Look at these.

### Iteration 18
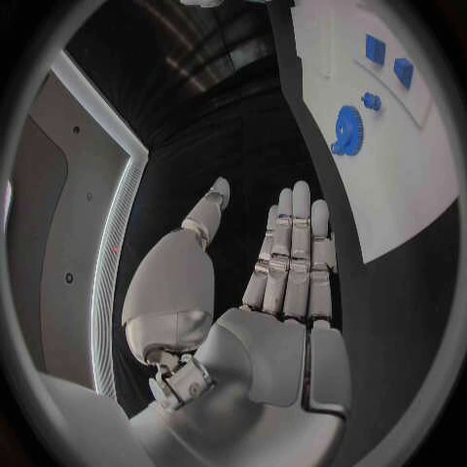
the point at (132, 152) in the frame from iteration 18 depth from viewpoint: 1.28 m
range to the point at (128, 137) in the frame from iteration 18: 1.22 m

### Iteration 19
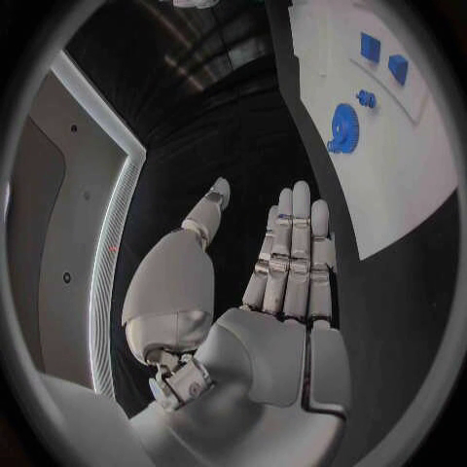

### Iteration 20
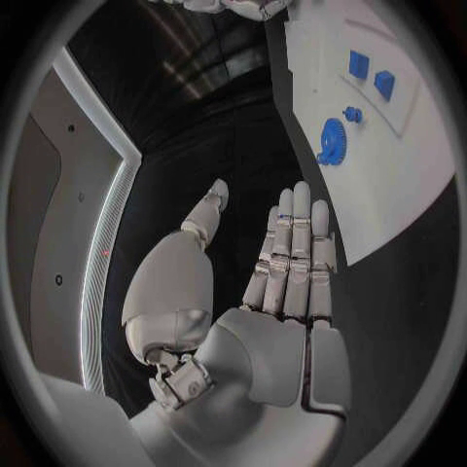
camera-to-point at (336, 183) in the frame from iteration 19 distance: 0.21 m

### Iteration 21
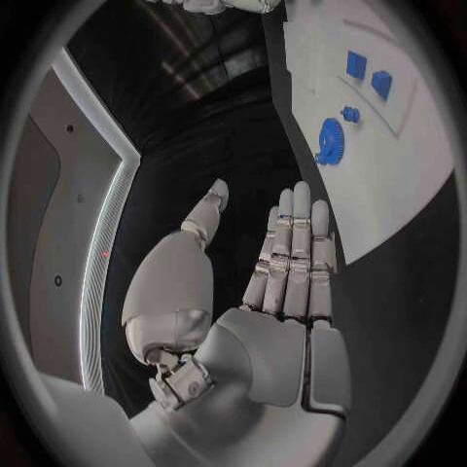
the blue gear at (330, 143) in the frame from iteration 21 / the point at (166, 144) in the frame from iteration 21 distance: 1.77 m
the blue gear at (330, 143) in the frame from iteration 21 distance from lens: 0.15 m
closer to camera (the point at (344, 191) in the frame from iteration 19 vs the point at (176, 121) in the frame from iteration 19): the point at (344, 191) in the frame from iteration 19
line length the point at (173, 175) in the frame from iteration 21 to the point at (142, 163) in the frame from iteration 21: 0.84 m
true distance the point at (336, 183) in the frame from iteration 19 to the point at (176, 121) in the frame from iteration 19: 1.80 m
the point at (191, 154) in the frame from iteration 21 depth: 1.11 m
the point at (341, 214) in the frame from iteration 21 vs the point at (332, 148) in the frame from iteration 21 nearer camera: the point at (332, 148) in the frame from iteration 21
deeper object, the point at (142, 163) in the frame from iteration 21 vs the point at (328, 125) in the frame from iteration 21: the point at (142, 163) in the frame from iteration 21
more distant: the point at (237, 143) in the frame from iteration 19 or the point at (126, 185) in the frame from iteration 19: the point at (126, 185) in the frame from iteration 19
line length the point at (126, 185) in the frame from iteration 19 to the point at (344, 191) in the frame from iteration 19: 1.84 m
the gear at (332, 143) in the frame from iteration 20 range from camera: 0.14 m
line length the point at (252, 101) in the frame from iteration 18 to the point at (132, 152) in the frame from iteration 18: 1.54 m
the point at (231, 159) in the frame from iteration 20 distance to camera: 0.92 m
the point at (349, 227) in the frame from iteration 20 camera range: 0.16 m
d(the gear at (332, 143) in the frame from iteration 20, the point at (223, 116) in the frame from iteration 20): 1.40 m
